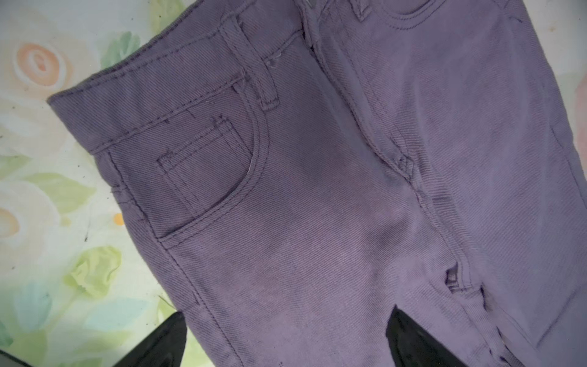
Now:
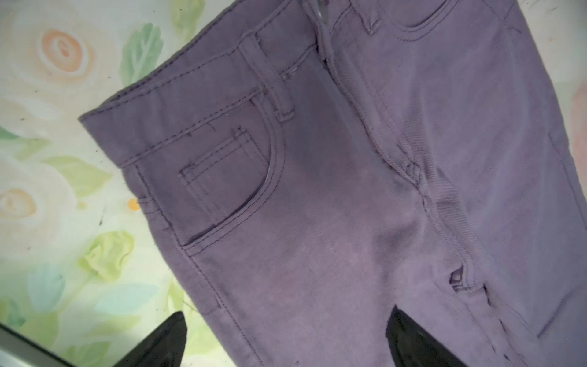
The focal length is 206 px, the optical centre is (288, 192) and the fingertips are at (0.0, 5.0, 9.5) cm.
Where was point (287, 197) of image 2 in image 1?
[271, 190]
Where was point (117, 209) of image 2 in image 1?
[102, 224]
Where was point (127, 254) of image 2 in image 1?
[114, 269]
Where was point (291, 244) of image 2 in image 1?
[275, 239]
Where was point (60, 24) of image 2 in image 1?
[35, 36]
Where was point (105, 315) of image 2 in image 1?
[95, 331]
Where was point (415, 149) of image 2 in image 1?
[409, 143]
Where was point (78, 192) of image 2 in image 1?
[61, 209]
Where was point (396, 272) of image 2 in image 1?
[386, 270]
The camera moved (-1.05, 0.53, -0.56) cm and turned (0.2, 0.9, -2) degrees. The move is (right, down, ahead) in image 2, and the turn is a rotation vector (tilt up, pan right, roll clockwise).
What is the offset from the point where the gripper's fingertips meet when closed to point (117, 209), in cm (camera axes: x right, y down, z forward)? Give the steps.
Match in image 1: (102, 224)
Lens distortion: small
Without the rotation = (102, 224) rotated by (-0.2, -0.9, 2) degrees = (95, 219)
Disparity in x = 95 − 117 = -22 px
Pixels from centre = 95 − 288 = -193 px
Depth = (focal length × move right − pixels from centre × move ahead) ÷ disparity = (206 × (-1.05) − (-193) × (-0.56)) ÷ (-22) = (-216.3 − 108.08) ÷ (-22) = -324.38 ÷ (-22) = 14.7 cm
Right of the camera = (x − centre x) × depth ÷ focal length = (117 − 288) × 14.7 ÷ 206 = -12.2 cm
Down from the camera = (y − centre y) × depth ÷ focal length = (209 − 192) × 14.7 ÷ 206 = 1.2 cm
From the fingertips = (right, down, depth) − fingertips = (-12.2, 1.2, 14.7) − (0.0, 5.0, 9.5) = (-12.2, -3.8, 5.2) cm
Between the fingers? no
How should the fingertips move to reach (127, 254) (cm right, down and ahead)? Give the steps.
Match in image 1: (114, 269)
Lens distortion: small
Without the rotation = (114, 269) rotated by (-0.2, -0.9, 2) degrees = (106, 265)
Disparity in x = 106 − 127 = -21 px
Pixels from centre = 106 − 288 = -182 px
Depth = (focal length × move right − pixels from centre × move ahead) ÷ disparity = (206 × (-1.05) − (-182) × (-0.56)) ÷ (-21) = (-216.3 − 101.92) ÷ (-21) = -318.22 ÷ (-21) = 15.2 cm
Right of the camera ≈ -11.9 cm
Down from the camera ≈ 4.2 cm
From the fingertips = (right, down, depth) − fingertips = (-11.9, 4.2, 15.2) − (0.0, 5.0, 9.5) = (-11.9, -0.8, 5.7) cm
Between the fingers? no
